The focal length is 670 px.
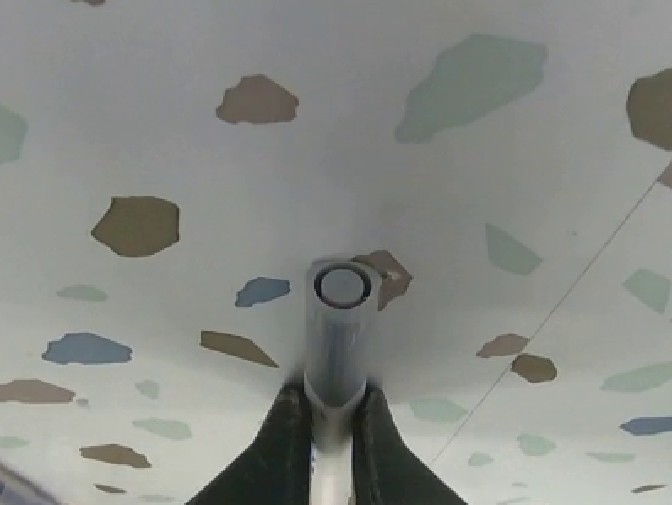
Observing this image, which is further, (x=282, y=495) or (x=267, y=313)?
(x=267, y=313)

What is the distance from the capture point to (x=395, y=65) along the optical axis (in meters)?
0.081

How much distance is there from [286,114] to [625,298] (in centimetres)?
7.1

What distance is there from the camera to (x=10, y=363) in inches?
5.38

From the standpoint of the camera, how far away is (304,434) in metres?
0.112

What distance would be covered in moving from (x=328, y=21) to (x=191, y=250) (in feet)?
0.151

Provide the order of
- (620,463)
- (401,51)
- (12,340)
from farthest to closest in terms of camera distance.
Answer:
(620,463) > (12,340) > (401,51)

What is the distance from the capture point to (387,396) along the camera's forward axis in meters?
0.148

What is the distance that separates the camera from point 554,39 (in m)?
0.078

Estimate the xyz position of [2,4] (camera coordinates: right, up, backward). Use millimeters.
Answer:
(-36, 27, -75)

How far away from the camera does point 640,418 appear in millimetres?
157

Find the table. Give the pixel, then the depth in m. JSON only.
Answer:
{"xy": [495, 4], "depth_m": 0.075}

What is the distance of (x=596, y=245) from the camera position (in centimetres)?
10.7

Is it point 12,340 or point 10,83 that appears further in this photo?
point 12,340

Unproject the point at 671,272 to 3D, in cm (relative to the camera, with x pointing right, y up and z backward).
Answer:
(5.7, -0.3, -11.2)

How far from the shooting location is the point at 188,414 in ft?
0.510

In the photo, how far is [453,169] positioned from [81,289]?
6.7cm

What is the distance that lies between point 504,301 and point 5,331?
94mm
